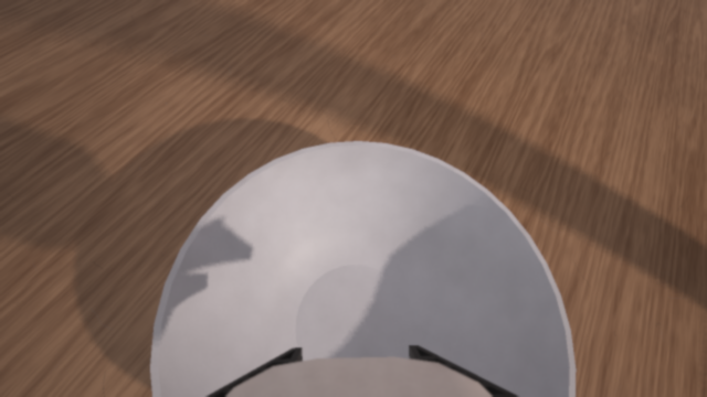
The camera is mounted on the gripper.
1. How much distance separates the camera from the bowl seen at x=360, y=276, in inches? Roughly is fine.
9 inches.
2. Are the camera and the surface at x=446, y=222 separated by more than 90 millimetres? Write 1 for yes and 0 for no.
1
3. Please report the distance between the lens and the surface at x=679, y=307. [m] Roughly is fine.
Around 0.26 metres.
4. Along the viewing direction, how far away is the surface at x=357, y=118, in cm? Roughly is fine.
Somewhere near 30 centimetres.
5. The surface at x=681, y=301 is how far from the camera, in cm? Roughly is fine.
Roughly 26 centimetres from the viewpoint.
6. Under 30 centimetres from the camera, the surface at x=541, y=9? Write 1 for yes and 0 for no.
0
